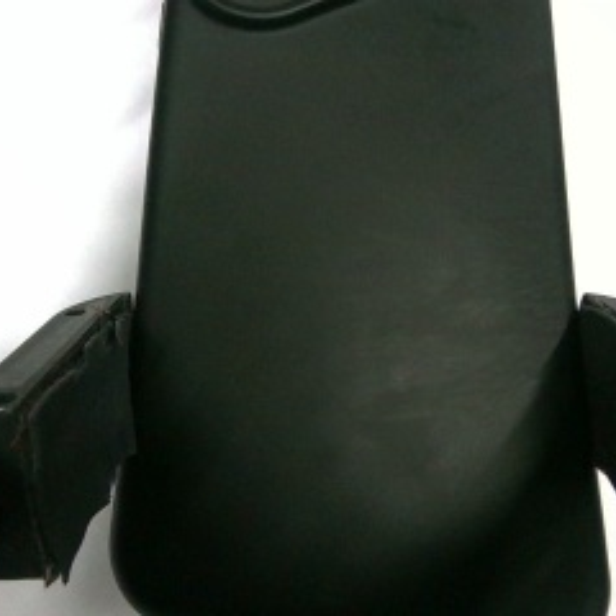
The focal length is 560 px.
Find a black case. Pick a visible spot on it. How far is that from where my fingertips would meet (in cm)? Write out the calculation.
Where the fingertips would meet: pixel (351, 340), depth ≈ 11.2 cm
Black case: pixel (358, 478), depth ≈ 8.6 cm
Forward = object depth - fingertip depth = 8.6 - 11.2 = -2.6 cm
Right of the fingertips ≈ -0.1 cm
Down from the fingertips ≈ 2.0 cm
Total distance = √(forward² + right² + down²) = √((-2.6)² + (-0.1)² + 2.0²) = 3.3 cm
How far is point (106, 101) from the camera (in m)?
0.16
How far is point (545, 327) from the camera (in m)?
0.09
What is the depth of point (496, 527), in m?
0.09
